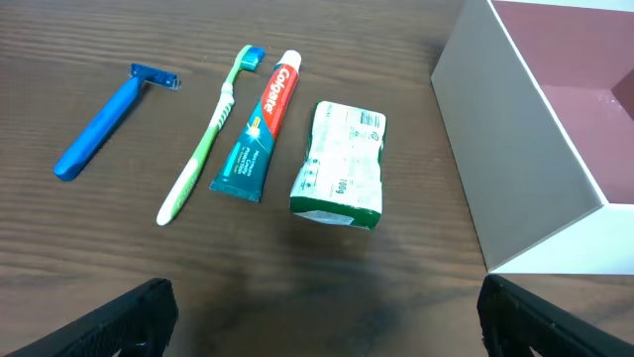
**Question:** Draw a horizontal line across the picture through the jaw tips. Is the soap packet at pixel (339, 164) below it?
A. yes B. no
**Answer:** B. no

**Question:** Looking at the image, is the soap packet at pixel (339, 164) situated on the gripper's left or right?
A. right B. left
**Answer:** A. right

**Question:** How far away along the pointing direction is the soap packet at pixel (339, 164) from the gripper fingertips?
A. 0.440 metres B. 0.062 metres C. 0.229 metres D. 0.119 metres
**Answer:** D. 0.119 metres

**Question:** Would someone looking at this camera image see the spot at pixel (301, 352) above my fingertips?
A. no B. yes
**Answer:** A. no

